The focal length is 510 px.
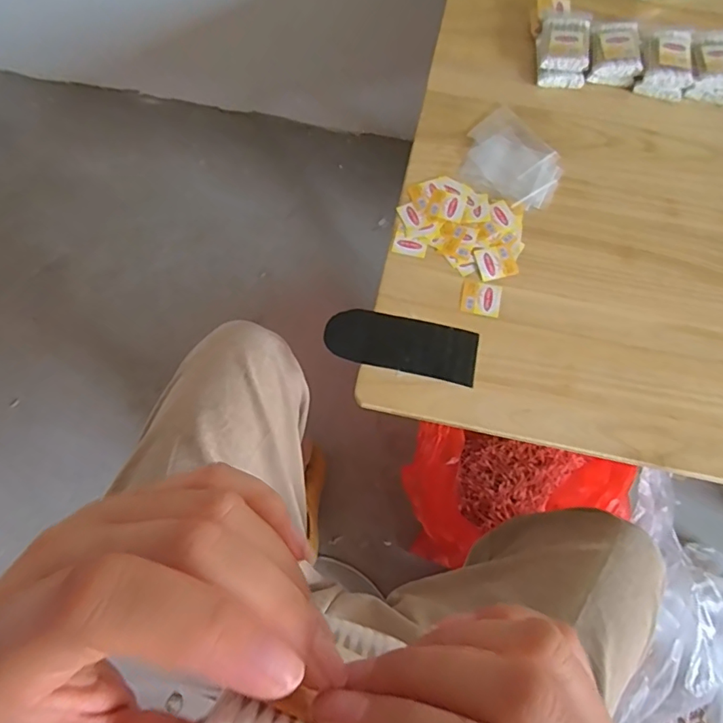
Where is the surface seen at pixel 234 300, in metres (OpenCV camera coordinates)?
(-0.279, -0.135, 1.120)

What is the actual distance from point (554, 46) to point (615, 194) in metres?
0.205

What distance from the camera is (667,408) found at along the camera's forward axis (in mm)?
532

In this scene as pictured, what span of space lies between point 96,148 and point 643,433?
130.9cm

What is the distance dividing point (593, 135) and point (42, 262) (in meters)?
1.107

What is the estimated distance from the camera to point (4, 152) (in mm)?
1258

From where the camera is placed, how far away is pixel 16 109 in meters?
1.259

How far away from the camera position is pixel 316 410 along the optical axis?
3.494 ft

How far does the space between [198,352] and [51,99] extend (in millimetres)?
1085

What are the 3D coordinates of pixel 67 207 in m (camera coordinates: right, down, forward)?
(-0.697, -0.364, 1.206)

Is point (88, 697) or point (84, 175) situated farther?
point (84, 175)

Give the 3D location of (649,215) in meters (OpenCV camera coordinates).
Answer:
(0.344, -0.174, 0.607)

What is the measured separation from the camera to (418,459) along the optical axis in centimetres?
76.3

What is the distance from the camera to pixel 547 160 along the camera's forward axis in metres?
0.626

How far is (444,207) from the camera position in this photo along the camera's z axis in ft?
2.003

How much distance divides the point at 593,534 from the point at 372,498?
45.5 cm

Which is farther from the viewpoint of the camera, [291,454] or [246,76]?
[246,76]

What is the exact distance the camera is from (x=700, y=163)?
2.026ft

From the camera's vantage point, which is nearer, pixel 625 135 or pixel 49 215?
pixel 625 135

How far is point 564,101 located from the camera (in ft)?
2.126

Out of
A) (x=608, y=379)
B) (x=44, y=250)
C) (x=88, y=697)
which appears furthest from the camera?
(x=44, y=250)

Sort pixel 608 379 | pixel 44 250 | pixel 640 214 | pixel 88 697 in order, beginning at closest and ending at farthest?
pixel 88 697 → pixel 608 379 → pixel 640 214 → pixel 44 250

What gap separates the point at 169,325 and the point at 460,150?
75.4cm
